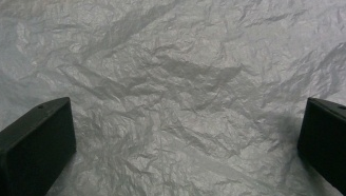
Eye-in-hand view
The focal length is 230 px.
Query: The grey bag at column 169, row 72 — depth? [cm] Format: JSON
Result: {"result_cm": 14.1}
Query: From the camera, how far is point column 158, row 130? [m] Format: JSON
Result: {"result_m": 0.128}
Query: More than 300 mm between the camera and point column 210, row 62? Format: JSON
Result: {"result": false}
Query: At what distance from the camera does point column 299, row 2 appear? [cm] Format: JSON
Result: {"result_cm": 15.7}
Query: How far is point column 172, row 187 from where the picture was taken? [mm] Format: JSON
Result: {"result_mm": 113}
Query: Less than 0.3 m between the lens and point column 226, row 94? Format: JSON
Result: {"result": true}
